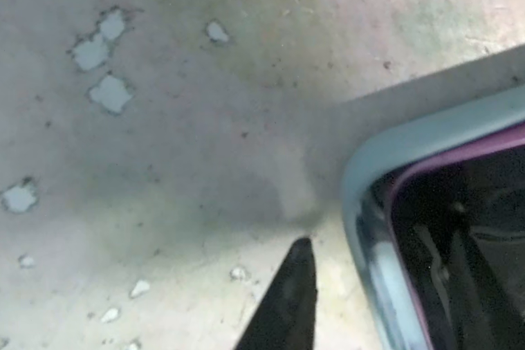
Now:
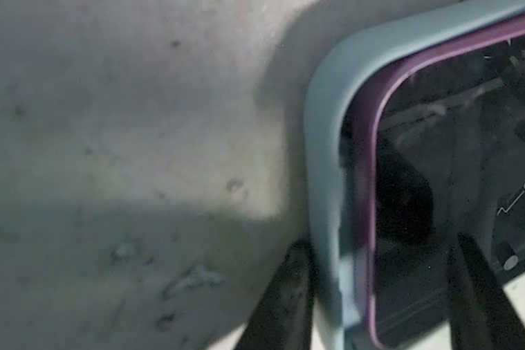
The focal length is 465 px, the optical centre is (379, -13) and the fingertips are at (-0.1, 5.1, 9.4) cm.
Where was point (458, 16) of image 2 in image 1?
[474, 118]
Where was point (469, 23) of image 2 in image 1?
[482, 127]
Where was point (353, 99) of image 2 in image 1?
[363, 200]
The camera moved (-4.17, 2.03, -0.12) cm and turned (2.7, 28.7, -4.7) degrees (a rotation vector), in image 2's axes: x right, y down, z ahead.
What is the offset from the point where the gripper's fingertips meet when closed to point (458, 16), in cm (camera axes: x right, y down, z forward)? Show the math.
Match in image 1: (474, 118)
Lens distortion: small
Without the rotation = (474, 118) rotated by (-2.7, -28.7, 4.7) degrees = (222, 145)
Shift in x = 222 − 458 = -236 px
Pixels from centre = 222 − 379 = -157 px
Depth = (focal length × move right − pixels from centre × move ahead) ÷ shift = (465 × (-4.17) − (-157) × (-0.12)) ÷ (-236) = (-1939.05 − 18.84) ÷ (-236) = -1957.89 ÷ (-236) = 8.3 cm
Right of the camera = (x − centre x) × depth ÷ focal length = (458 − 379) × 8.3 ÷ 465 = 1.4 cm
Down from the camera = (y − centre y) × depth ÷ focal length = (16 − (-13)) × 8.3 ÷ 465 = 0.5 cm
Offset = (right, down, depth) − fingertips = (1.4, 0.5, 8.3) − (-0.1, 5.1, 9.4) = (1.5, -4.6, -1.1) cm
If I closed now, would that point be between the fingertips? no
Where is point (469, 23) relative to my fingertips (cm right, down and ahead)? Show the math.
Match in image 1: (482, 127)
Lens distortion: small
Without the rotation = (482, 127) rotated by (-2.7, -28.7, 4.7) degrees = (230, 154)
Shift in x = 230 − 469 = -239 px
Pixels from centre = 230 − 379 = -149 px
Depth = (focal length × move right − pixels from centre × move ahead) ÷ shift = (465 × (-4.17) − (-149) × (-0.12)) ÷ (-239) = (-1939.05 − 17.88) ÷ (-239) = -1956.93 ÷ (-239) = 8.2 cm
Right of the camera = (x − centre x) × depth ÷ focal length = (469 − 379) × 8.2 ÷ 465 = 1.6 cm
Down from the camera = (y − centre y) × depth ÷ focal length = (23 − (-13)) × 8.2 ÷ 465 = 0.6 cm
Offset = (right, down, depth) − fingertips = (1.6, 0.6, 8.2) − (-0.1, 5.1, 9.4) = (1.7, -4.5, -1.2) cm
If I closed now, would that point be between the fingertips? no
